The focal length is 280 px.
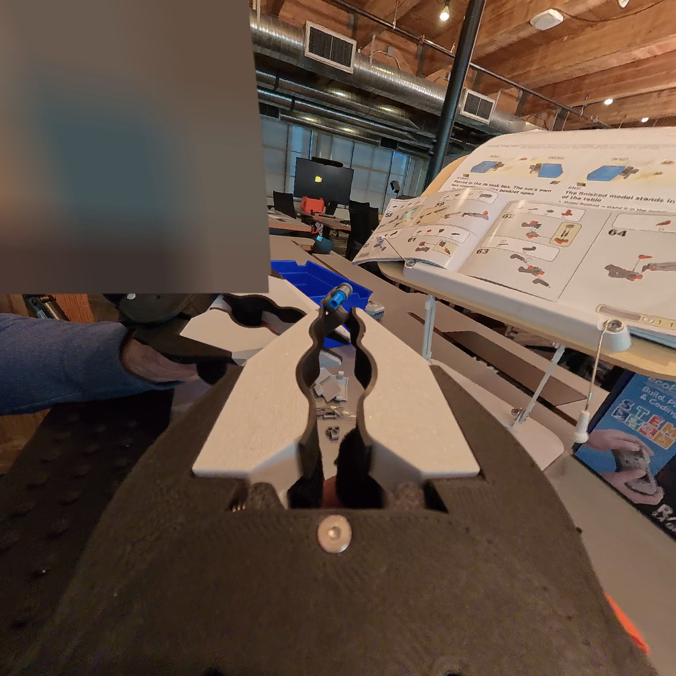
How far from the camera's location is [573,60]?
3749mm

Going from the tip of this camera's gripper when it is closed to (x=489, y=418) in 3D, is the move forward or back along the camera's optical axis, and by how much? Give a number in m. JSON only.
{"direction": "back", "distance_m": 0.076}

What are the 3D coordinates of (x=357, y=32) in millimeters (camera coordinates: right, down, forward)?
(277, -4340, 4025)

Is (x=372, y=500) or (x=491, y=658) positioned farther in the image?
(x=372, y=500)

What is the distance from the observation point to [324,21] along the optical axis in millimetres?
3909

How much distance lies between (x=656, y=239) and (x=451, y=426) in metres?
0.320

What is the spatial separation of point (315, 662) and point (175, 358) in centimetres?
17.2

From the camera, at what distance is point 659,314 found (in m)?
0.217

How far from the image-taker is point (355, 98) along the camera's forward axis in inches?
194.14

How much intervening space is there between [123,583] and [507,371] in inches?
22.90

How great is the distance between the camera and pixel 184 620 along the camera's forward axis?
1.58 inches

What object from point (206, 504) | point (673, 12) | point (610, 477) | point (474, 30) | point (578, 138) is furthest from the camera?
point (673, 12)

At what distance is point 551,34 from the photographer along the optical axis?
12.396ft

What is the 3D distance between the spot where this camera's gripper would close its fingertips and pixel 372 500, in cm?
17.3

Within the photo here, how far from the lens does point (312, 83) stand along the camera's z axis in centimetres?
472.1

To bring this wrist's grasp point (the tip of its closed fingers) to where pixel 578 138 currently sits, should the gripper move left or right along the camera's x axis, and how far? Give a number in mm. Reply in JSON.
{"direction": "right", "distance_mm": 295}

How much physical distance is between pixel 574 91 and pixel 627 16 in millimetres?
1523

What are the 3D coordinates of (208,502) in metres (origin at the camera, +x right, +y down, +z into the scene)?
(-0.026, 0.033, 0.057)

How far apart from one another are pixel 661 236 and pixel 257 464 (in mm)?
368

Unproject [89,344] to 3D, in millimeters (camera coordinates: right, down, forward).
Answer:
(-217, 6, 248)

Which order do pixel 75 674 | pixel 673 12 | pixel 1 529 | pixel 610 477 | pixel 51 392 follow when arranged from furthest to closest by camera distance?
pixel 673 12 → pixel 610 477 → pixel 51 392 → pixel 1 529 → pixel 75 674

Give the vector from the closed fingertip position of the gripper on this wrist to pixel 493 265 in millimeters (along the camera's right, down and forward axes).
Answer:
(159, -60, 138)

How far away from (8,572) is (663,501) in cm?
50.3

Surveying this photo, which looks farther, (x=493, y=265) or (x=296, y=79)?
(x=296, y=79)

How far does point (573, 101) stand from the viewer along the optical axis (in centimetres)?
469.1

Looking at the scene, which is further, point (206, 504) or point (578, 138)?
point (578, 138)

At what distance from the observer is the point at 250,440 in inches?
2.73
